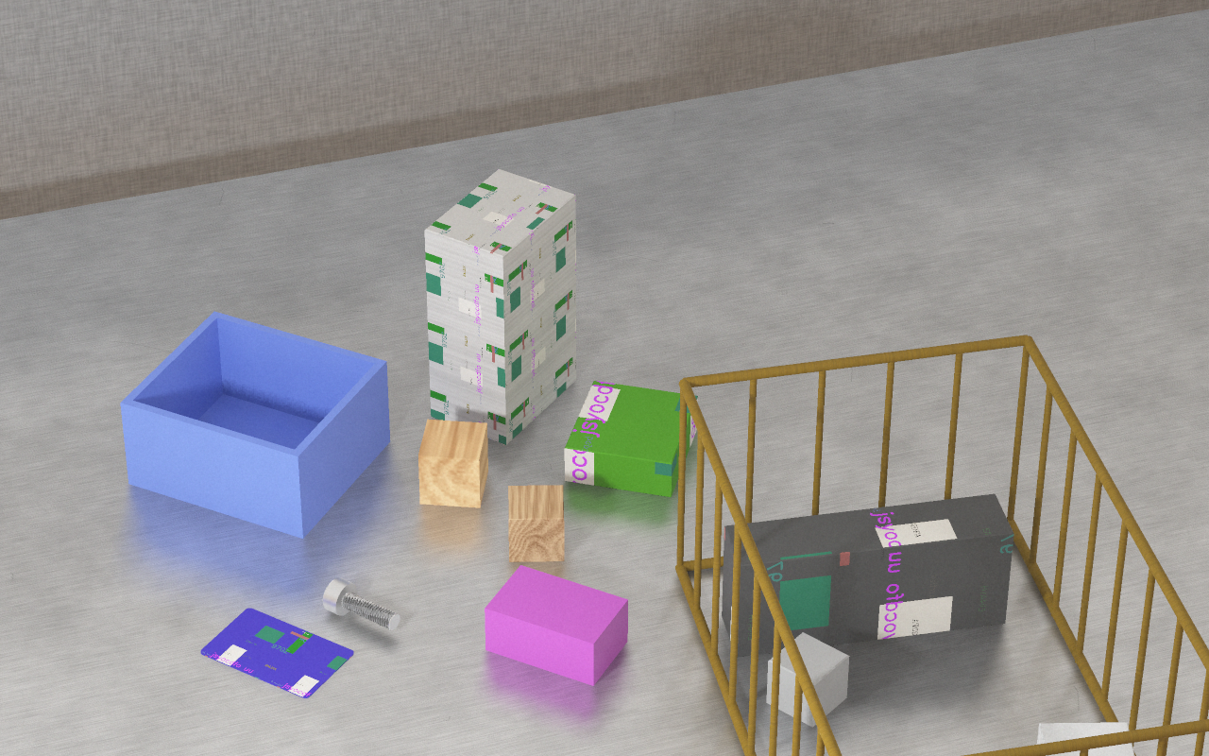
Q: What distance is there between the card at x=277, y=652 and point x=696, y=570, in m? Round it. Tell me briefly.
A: Looks like 0.3 m.
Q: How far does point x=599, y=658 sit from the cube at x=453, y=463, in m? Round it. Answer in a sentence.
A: The distance is about 0.2 m.
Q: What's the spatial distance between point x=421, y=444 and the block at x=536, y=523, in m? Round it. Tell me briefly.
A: roughly 0.1 m
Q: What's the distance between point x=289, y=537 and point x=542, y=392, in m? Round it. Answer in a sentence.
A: I get 0.2 m.
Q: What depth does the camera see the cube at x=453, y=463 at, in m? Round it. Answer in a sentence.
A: The depth is 2.2 m.
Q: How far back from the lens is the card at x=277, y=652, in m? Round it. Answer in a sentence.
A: Its depth is about 2.1 m.
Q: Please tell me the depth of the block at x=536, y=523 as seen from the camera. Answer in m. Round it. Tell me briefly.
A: About 2.2 m.
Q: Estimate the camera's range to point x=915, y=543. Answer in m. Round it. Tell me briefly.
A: Looks like 2.1 m.
